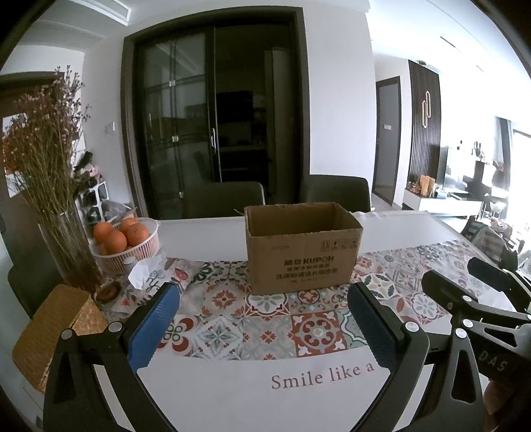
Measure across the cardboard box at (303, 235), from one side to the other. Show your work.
Physical size ≈ 20.4 cm
Edges: (302, 203), (307, 289)
Apparent size = √((307 − 302)² + (289 − 203)²) = 86 px
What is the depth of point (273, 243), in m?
0.364
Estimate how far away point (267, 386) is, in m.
0.242
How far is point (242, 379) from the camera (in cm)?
25.5
